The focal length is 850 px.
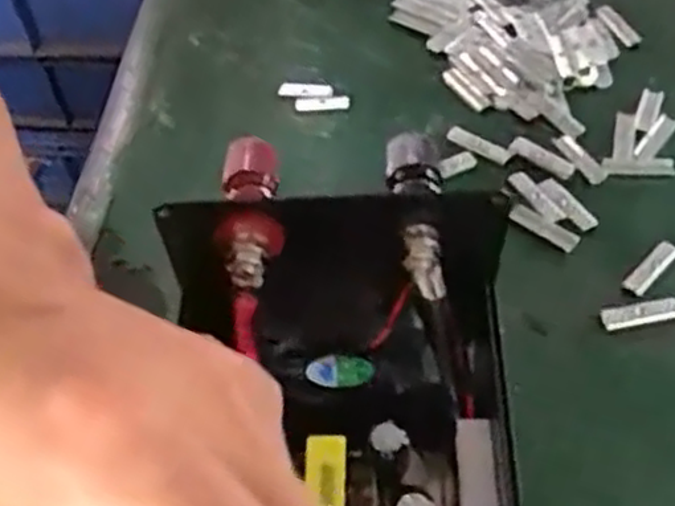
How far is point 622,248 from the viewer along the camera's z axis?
1.129 ft

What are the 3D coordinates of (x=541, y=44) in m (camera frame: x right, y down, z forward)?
(0.099, -0.101, 0.414)

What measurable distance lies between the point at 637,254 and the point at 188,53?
0.783 ft

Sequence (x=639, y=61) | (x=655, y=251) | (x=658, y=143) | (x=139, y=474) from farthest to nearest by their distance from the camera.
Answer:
(x=639, y=61), (x=658, y=143), (x=655, y=251), (x=139, y=474)

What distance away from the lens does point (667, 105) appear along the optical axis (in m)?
0.384

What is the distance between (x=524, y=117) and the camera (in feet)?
1.282

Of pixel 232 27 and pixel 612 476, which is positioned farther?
pixel 232 27

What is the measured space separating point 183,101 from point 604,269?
226mm

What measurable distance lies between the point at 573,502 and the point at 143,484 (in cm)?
18.0

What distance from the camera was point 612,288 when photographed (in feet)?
1.082

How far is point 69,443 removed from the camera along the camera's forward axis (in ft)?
0.489

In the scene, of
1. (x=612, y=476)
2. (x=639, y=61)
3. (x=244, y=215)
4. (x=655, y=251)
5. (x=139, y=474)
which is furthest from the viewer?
(x=639, y=61)

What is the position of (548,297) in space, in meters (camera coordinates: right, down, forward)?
(0.083, 0.017, 0.332)

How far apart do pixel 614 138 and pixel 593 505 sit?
17.4 cm

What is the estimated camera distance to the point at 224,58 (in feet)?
1.401

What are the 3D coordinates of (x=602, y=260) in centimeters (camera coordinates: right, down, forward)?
(10.8, 0.3, 34.2)

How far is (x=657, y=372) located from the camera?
12.14 inches

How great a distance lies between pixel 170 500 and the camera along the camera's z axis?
14.5 cm

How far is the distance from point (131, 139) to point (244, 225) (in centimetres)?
23.3

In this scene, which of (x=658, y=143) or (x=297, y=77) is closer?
(x=658, y=143)

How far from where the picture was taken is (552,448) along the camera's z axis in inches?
11.46

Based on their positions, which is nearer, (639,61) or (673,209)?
(673,209)
